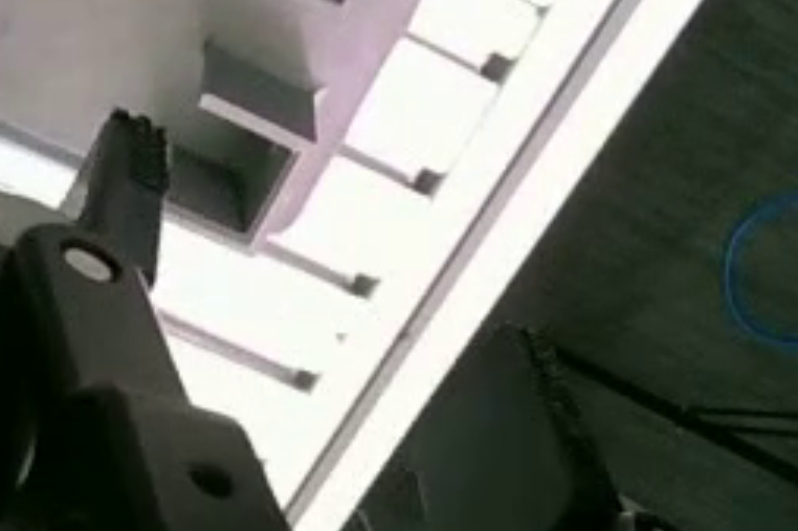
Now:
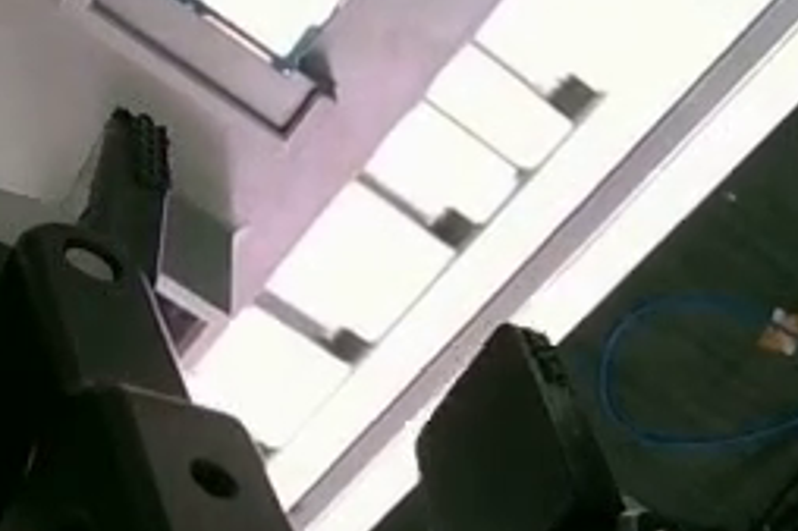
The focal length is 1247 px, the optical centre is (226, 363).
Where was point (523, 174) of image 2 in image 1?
[541, 11]
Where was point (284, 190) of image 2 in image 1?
[348, 50]
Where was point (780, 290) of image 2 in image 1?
out of view
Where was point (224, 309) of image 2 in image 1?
[315, 153]
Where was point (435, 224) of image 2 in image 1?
[480, 67]
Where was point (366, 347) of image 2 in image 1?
[438, 179]
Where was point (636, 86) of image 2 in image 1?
out of view
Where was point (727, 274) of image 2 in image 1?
out of view
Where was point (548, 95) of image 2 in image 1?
out of view
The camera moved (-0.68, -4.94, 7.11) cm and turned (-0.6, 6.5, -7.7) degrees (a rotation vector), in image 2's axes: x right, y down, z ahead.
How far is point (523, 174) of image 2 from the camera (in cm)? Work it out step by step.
Same point in image 1: (541, 11)
Lens distortion: small
Corrected for the turn = (541, 11) rotated by (0.6, -6.5, 7.7) degrees = (439, 41)
Disparity in y = 41 - 174 = -133 px
Pixels from centre = 41 - 363 = -322 px
Depth = (focal length * move down - pixels from centre * move ahead) / disparity = (1247 * (-4.94) - (-322) * 7.11) / (-133) = (-6160.18 - (-2289.42)) / (-133) = -3870.76 / (-133) = 29.1 cm
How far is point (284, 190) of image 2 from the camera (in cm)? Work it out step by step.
Same point in image 1: (348, 50)
Lens distortion: small
Corrected for the turn = (348, 50) rotated by (0.6, -6.5, 7.7) degrees = (248, 48)
Disparity in y = 48 - 190 = -142 px
Pixels from centre = 48 - 363 = -315 px
Depth = (focal length * move down - pixels from centre * move ahead) / disparity = (1247 * (-4.94) - (-315) * 7.11) / (-142) = (-6160.18 - (-2239.65)) / (-142) = -3920.53 / (-142) = 27.6 cm
